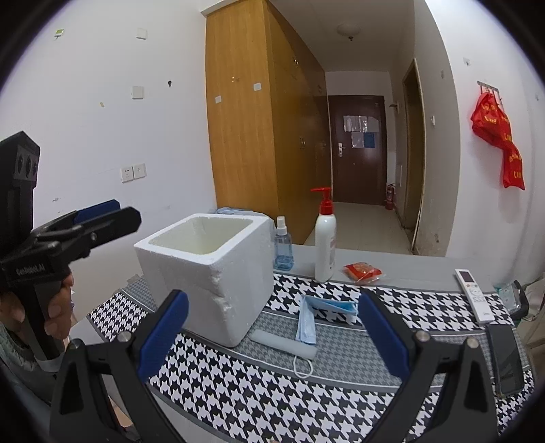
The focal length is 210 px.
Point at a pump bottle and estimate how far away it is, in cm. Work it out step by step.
Location: (325, 238)
Edge pixels: (314, 235), (336, 234)
Apparent size = sqrt((336 - 314)^2 + (235 - 234)^2) = 22 px
Real size ≈ 4.4 cm
Distance = focal length * real size / apparent size = 210 * 4.4 / 22 = 42.0 cm
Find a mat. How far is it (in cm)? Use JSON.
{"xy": [340, 402], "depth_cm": 18.5}
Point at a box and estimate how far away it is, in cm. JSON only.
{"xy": [218, 272], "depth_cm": 23.7}
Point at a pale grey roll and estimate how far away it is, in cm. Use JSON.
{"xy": [282, 344], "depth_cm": 28.0}
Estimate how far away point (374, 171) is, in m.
3.32
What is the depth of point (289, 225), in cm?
182.3
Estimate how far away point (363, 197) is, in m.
3.59
